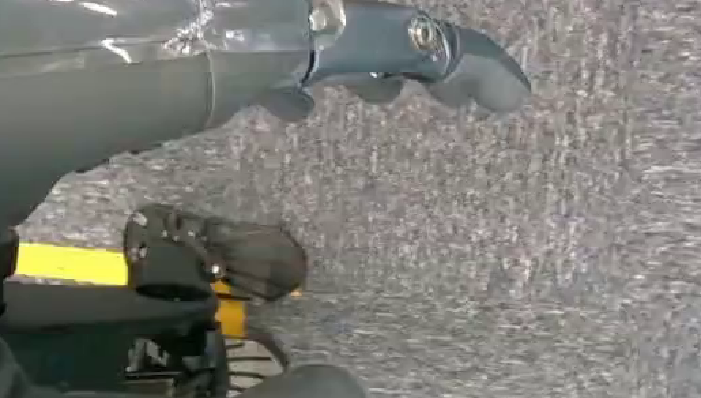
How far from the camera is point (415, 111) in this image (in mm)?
575

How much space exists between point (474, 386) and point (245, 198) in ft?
0.994

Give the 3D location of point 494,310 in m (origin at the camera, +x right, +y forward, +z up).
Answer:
(0.147, 0.582, -0.113)

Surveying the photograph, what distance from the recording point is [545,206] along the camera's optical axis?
1.861 feet

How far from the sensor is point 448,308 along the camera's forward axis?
58.7cm

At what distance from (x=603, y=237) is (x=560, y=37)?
20.2cm

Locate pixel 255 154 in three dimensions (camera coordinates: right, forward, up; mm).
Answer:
(-94, 595, 44)

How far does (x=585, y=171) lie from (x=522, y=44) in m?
0.139

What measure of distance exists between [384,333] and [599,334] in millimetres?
219

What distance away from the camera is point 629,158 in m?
0.554

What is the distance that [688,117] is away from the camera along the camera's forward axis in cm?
54.4

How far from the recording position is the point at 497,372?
587mm

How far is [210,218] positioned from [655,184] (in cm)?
44.5

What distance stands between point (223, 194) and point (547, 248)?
13.02 inches

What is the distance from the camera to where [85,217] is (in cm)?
62.2

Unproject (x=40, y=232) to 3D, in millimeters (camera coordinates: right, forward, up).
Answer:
(-317, 624, -35)

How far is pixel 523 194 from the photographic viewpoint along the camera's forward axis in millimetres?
569

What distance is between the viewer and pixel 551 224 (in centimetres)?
56.8
